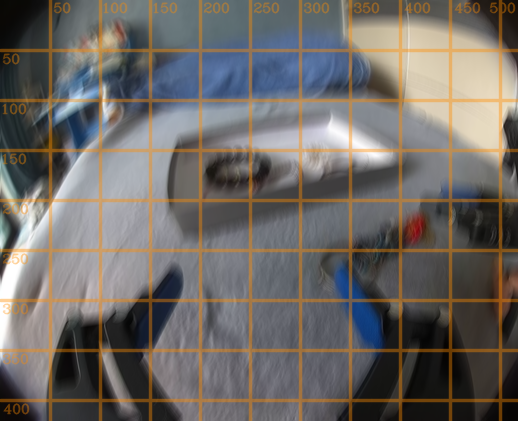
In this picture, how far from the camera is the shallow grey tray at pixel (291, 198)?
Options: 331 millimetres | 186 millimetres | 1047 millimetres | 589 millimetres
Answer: 186 millimetres
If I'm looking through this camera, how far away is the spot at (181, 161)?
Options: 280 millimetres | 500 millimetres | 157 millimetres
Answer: 280 millimetres
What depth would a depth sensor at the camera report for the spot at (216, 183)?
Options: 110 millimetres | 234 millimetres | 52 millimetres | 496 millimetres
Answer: 234 millimetres
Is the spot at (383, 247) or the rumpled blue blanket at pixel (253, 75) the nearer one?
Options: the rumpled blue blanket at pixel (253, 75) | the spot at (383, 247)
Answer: the spot at (383, 247)
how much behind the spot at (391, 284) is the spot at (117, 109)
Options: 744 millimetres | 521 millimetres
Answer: 521 millimetres
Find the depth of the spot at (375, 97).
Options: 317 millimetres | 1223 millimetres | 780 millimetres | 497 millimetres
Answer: 780 millimetres
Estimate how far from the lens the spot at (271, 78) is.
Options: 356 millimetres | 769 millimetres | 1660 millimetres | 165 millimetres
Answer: 769 millimetres
